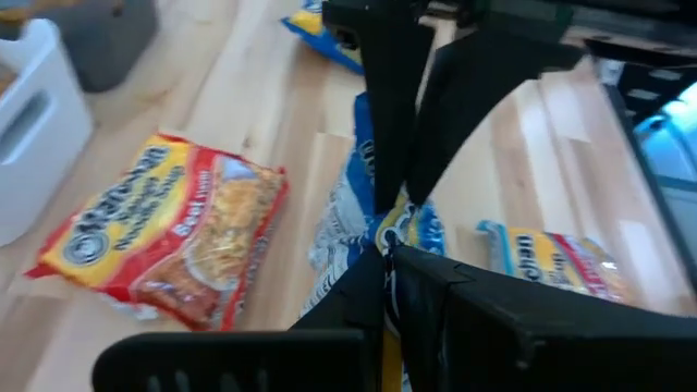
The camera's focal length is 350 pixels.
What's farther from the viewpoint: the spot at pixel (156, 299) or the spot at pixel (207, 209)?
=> the spot at pixel (207, 209)
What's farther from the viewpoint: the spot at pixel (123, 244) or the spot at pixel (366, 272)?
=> the spot at pixel (123, 244)
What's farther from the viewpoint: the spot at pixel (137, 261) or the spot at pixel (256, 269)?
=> the spot at pixel (256, 269)
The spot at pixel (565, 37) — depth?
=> ~9.4 cm
